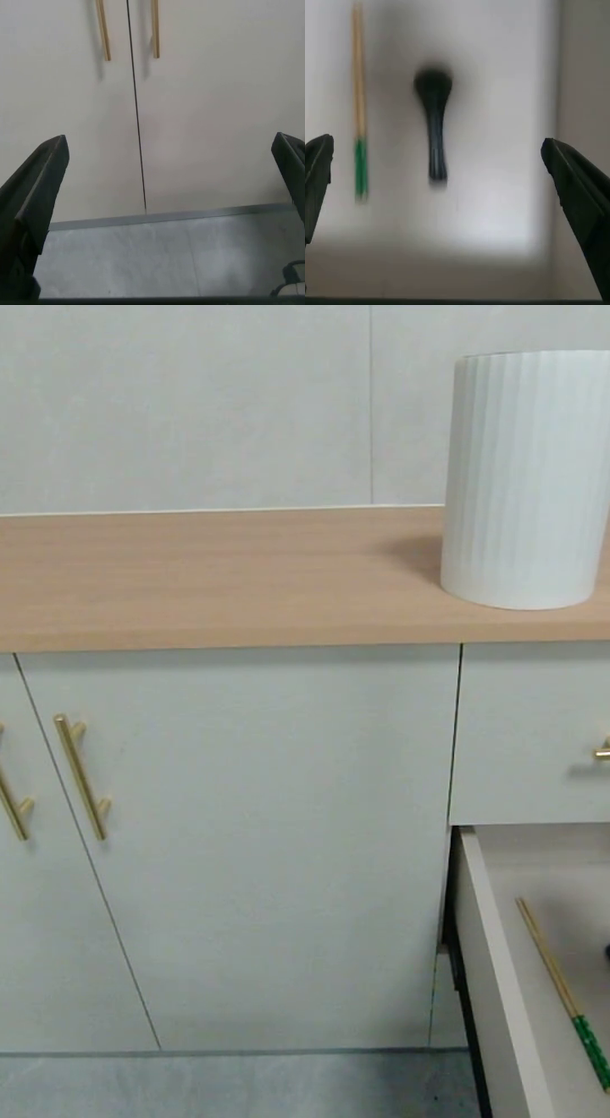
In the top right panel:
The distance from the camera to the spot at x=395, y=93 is 29 cm.
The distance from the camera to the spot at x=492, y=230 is 30 cm.
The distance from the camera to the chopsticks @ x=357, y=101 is 29 cm.
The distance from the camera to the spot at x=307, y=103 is 28 cm.
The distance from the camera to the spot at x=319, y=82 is 28 cm.
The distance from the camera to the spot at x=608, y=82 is 22 cm.
